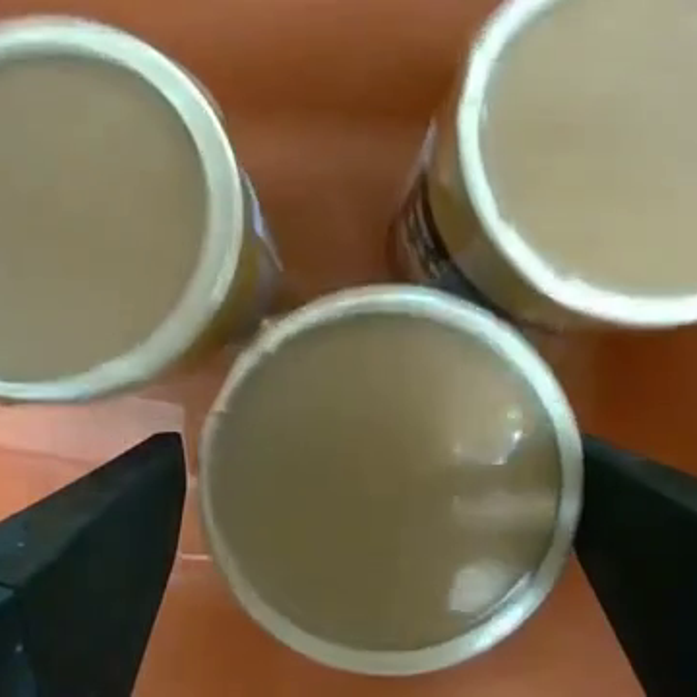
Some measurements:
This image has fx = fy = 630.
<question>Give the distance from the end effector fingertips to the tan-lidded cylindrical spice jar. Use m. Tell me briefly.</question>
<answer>0.015 meters, roughly.</answer>
